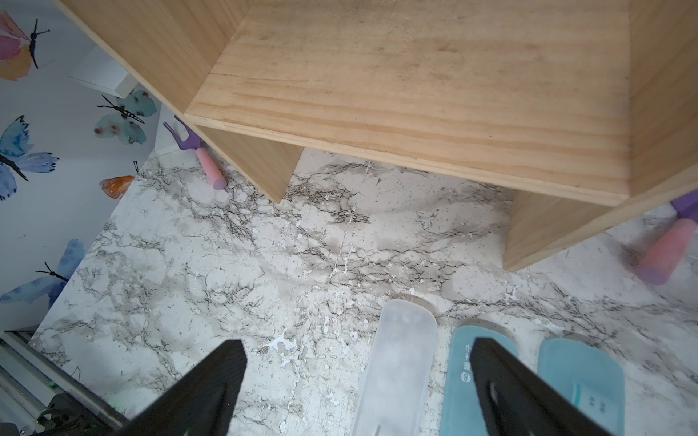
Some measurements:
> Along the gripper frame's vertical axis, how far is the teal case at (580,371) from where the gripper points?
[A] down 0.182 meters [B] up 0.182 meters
A
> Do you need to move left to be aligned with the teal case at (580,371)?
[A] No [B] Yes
A
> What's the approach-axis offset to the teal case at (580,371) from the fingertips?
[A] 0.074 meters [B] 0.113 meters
B
